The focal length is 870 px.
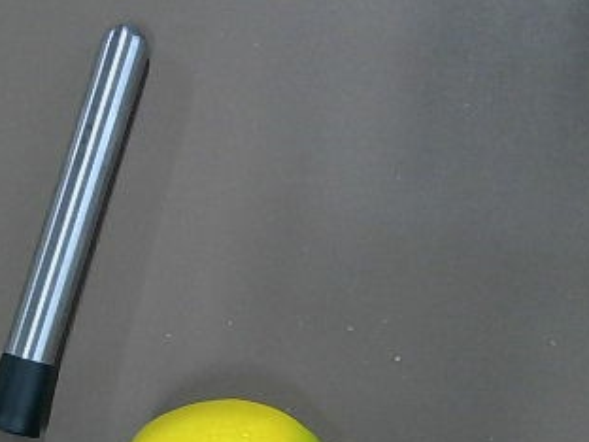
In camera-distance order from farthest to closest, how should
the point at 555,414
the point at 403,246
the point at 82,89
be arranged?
the point at 82,89
the point at 403,246
the point at 555,414

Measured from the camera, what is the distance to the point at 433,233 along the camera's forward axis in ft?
1.330

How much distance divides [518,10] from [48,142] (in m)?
0.235

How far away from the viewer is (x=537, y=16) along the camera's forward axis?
1.385 feet

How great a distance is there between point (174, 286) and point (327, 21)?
0.484ft

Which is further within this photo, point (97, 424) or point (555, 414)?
point (97, 424)

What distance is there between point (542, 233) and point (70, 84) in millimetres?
242

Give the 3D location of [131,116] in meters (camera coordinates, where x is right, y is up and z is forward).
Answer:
(-0.083, 0.053, 0.442)

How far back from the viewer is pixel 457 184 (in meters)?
0.409

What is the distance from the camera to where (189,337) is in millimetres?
410

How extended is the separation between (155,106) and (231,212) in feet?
0.227

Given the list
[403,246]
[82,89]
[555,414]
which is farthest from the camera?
[82,89]

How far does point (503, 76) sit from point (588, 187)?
0.207 ft

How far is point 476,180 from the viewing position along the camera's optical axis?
40.8 cm

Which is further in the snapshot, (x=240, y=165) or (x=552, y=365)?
(x=240, y=165)

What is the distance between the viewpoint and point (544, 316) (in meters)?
0.390

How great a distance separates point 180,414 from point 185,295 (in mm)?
73

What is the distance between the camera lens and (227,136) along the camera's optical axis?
0.431 metres

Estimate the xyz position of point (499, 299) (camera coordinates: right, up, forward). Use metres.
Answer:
(0.088, -0.035, 0.394)

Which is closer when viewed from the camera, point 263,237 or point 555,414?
point 555,414

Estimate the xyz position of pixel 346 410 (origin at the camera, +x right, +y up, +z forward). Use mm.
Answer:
(23, -85, 392)

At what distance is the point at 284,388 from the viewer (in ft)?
1.306

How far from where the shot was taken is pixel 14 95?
455 mm
